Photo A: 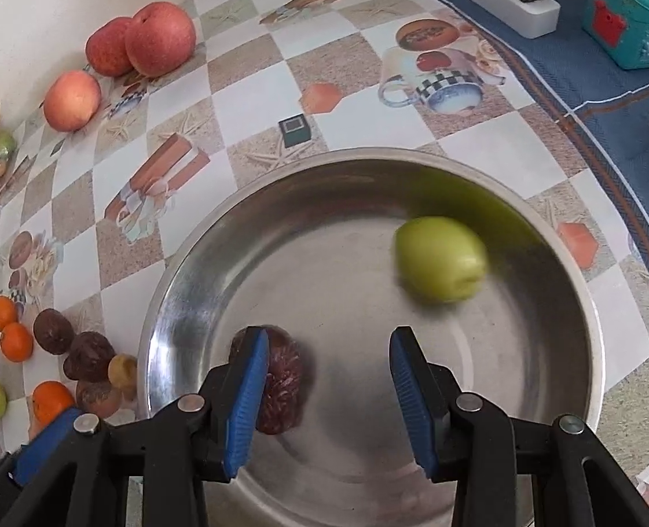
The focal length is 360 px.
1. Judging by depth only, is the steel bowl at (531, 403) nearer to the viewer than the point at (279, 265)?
yes
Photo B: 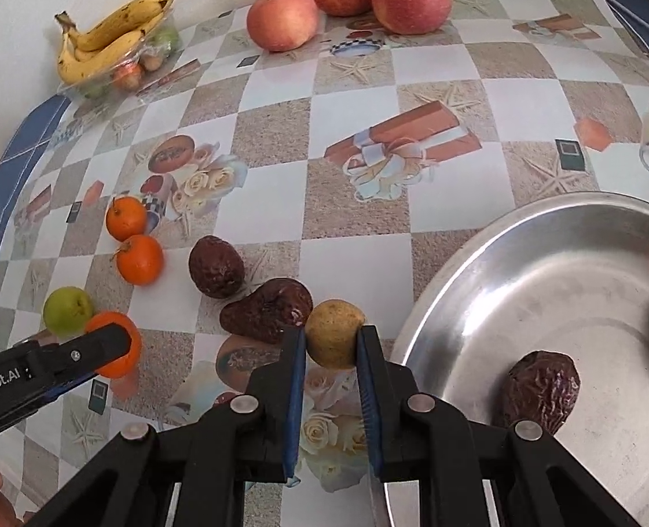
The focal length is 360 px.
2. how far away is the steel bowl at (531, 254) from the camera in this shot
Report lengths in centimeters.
It's about 16.3 centimetres away.
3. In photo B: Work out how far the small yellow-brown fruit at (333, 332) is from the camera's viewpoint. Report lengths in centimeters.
Its depth is about 12.8 centimetres.
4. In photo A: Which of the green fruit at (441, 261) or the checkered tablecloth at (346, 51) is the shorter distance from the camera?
The green fruit.
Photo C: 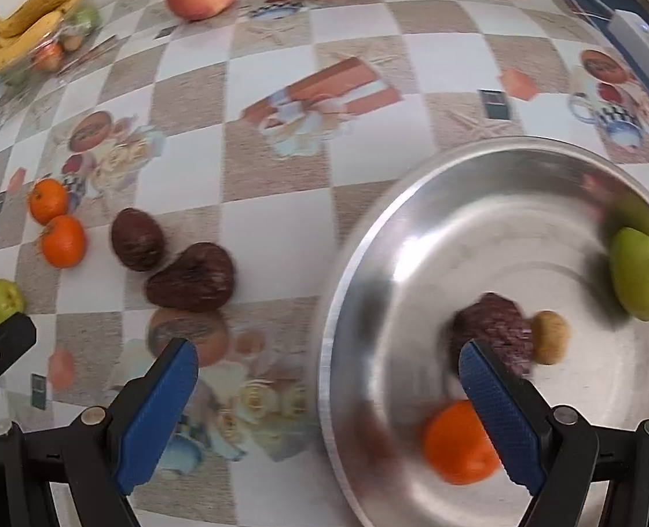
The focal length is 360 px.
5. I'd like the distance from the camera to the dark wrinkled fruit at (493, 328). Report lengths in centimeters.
13.5 centimetres or so.
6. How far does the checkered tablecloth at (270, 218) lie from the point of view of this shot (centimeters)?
It's about 19.8 centimetres away.
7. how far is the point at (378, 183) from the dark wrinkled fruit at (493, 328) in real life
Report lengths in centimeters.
The distance is about 10.3 centimetres.
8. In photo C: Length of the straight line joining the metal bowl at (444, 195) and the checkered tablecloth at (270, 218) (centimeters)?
That's roughly 9.5 centimetres.
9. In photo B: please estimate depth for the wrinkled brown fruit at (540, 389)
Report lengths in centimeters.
The camera is 12.5 centimetres from the wrinkled brown fruit at (540, 389).
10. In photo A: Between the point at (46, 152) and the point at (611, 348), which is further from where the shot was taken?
Probably the point at (46, 152).
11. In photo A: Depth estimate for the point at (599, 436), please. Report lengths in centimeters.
About 13.5 centimetres from the camera.
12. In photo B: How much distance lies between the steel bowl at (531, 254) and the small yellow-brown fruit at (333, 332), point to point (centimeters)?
Roughly 11.4 centimetres in a straight line.
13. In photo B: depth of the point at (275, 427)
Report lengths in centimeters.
Roughly 7.6 centimetres from the viewpoint.
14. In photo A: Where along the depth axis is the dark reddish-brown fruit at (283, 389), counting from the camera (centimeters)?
I'd estimate 15.7 centimetres.
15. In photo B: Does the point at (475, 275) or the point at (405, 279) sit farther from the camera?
The point at (405, 279).
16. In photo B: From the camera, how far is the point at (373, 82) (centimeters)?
25.1 centimetres.
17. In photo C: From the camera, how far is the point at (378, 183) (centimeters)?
It's about 19.7 centimetres away.
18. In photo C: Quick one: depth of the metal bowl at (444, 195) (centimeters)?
It's about 16.8 centimetres away.
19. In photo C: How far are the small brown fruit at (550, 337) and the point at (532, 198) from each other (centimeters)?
Straight line: 8.1 centimetres.
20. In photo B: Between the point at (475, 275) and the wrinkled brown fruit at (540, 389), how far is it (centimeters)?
About 6.3 centimetres.
